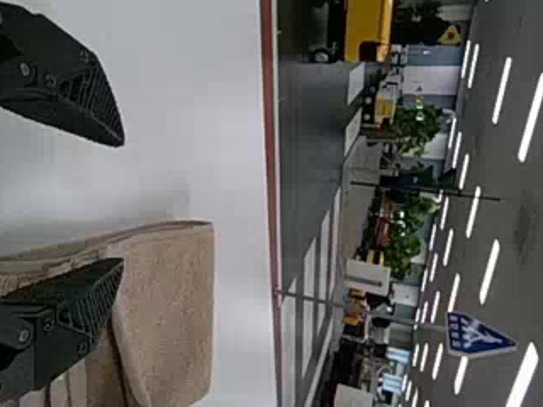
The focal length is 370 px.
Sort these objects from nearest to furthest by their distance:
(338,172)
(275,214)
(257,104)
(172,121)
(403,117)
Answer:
1. (172,121)
2. (257,104)
3. (275,214)
4. (338,172)
5. (403,117)

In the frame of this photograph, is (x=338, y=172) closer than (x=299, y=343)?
No

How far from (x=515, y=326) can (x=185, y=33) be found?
6.095 meters

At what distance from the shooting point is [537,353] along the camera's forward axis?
4294 mm

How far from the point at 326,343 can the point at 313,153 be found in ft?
14.246

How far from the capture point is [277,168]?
3.350 meters

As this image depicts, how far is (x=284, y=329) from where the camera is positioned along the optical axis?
419.6 centimetres

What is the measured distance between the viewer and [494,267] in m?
6.343

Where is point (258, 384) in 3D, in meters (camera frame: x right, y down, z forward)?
(-0.026, 0.360, 0.730)

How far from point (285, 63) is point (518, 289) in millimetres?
4507

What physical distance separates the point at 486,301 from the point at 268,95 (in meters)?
5.824

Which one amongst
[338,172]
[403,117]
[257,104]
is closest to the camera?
[257,104]

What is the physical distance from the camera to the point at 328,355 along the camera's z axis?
7.809 metres

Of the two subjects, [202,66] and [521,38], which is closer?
[202,66]

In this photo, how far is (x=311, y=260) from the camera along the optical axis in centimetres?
509.4

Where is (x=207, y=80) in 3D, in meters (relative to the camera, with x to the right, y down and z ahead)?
(-0.072, -0.138, 0.409)

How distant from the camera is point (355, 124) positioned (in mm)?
7521

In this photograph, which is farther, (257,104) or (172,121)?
(257,104)

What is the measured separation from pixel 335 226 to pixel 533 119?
330.8cm

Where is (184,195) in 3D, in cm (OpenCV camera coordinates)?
(-9.7, -0.8, 40.3)

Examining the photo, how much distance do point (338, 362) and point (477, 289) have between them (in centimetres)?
354.9

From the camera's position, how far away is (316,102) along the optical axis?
4.423m

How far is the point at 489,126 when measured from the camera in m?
7.918
